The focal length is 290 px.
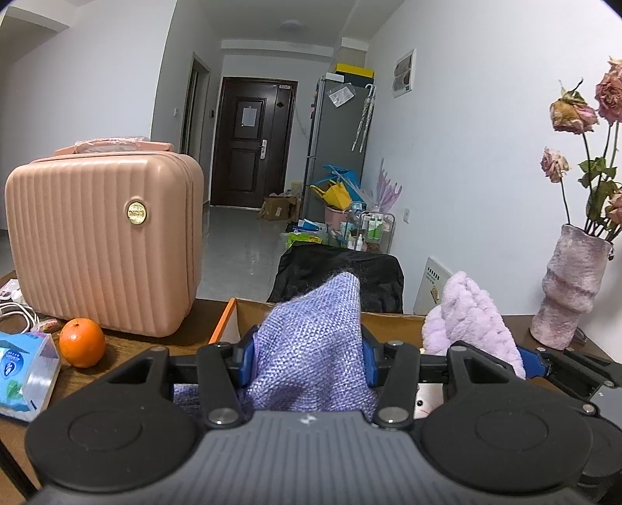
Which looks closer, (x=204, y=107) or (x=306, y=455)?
(x=306, y=455)

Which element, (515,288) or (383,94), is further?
(383,94)

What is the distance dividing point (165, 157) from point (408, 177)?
1.721 meters

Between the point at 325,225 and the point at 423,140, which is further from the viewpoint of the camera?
the point at 325,225

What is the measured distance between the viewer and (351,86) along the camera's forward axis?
2.465 meters

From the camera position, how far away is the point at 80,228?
0.264 metres

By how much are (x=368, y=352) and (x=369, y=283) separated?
1053 millimetres

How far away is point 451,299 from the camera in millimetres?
192

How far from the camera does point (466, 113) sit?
1.082 m

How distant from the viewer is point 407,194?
1749 millimetres

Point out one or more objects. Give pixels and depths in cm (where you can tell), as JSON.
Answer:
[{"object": "pink ribbed case", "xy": [104, 240], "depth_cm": 27.4}, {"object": "tissue pack", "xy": [23, 372]}, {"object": "open cardboard box", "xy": [393, 324], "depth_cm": 36.5}, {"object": "purple woven pouch", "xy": [311, 342], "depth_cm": 11.6}, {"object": "plush", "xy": [470, 318], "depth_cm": 16.9}]

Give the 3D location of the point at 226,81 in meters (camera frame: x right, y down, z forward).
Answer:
(-1.287, -2.783, 3.779)

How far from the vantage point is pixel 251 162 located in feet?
14.219

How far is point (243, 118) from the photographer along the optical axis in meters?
4.050

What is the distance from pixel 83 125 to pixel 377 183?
9.166ft

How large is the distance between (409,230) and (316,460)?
1.775m

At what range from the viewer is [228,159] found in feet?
13.969

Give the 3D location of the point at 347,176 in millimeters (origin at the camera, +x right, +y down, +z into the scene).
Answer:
(321, -709, 2399)
